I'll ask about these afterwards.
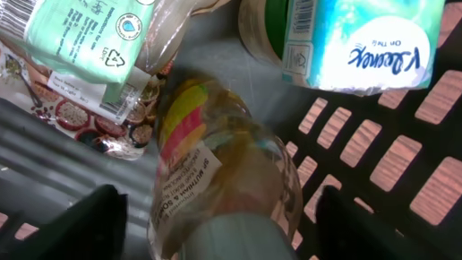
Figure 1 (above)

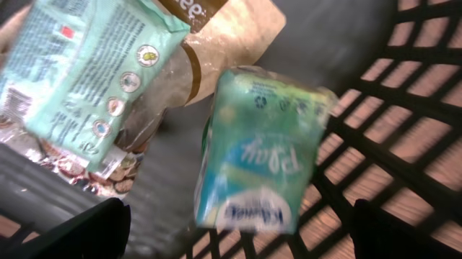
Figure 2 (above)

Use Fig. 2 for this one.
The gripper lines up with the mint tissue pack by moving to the left.
